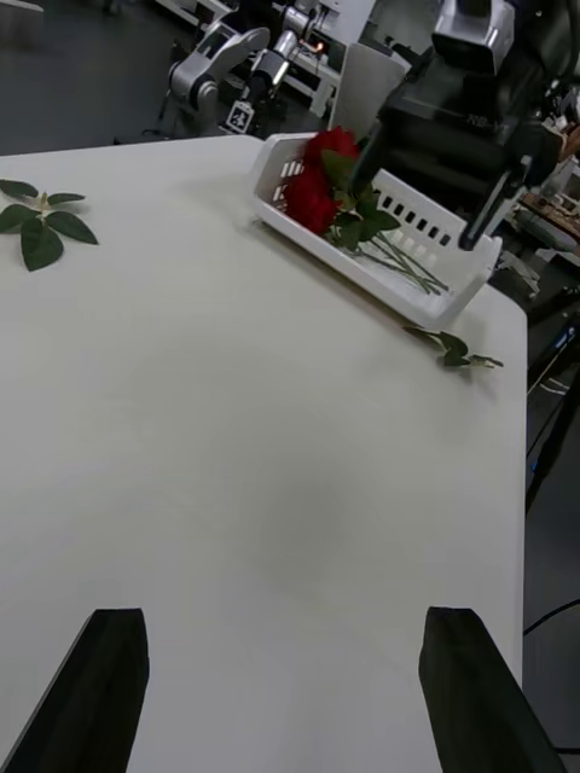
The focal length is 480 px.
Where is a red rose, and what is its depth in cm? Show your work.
Pixel: (308, 197)
Opposite edges: (298, 222), (326, 179)
Size in the image = √((326 − 298)² + (222 − 179)²) = 51 px
True size ≈ 8.1 cm
Depth = focal length × true size / size in the image = 480 × 8.1 / 51 = 76.2 cm
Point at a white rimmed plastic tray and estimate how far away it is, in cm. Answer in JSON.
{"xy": [425, 232], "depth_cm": 85.1}
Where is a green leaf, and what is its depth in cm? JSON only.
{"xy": [67, 224], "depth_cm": 50.9}
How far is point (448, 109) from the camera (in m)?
0.339
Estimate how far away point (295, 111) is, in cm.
450.6
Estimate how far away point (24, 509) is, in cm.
29.0
